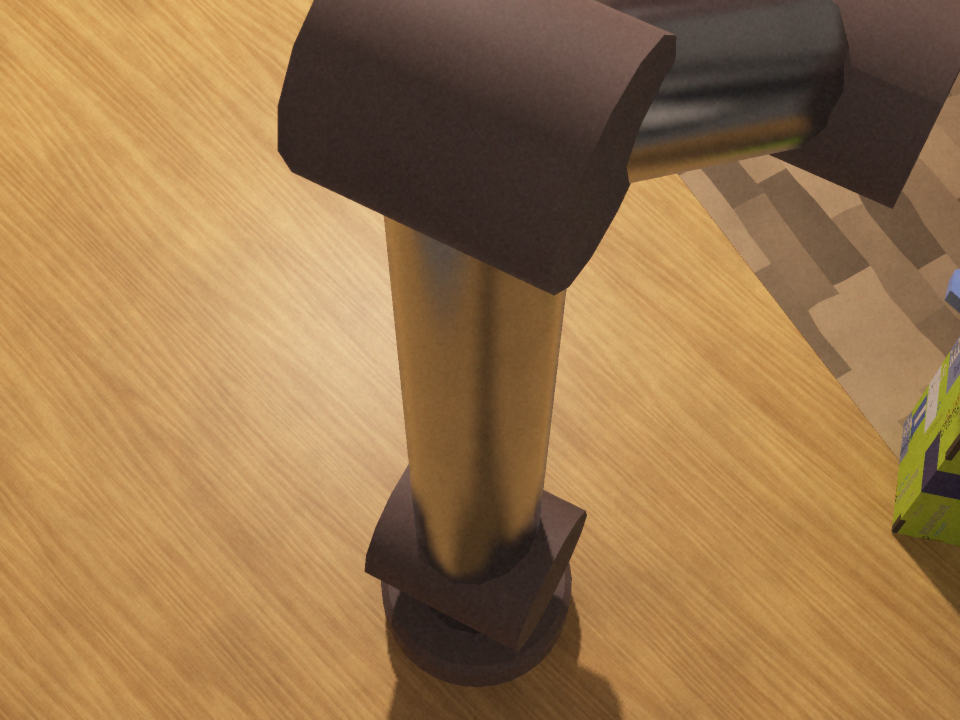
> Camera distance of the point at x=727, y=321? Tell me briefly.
38.7 inches or so.
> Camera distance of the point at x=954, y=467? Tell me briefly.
32.5 inches or so.
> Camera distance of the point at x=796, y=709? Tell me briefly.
34.7 inches or so.
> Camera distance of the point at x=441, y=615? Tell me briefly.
33.8 inches or so.
